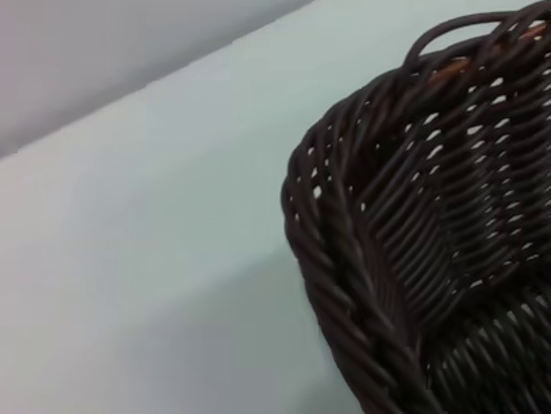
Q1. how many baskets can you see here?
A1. there is one basket.

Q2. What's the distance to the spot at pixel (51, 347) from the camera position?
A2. 345 mm

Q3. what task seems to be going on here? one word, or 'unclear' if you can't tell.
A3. unclear

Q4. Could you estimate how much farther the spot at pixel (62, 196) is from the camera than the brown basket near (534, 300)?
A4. 69 mm

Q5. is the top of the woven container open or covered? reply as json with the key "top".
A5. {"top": "open"}

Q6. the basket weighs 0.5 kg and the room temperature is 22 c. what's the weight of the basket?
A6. the basket weighs 0.5 kg.

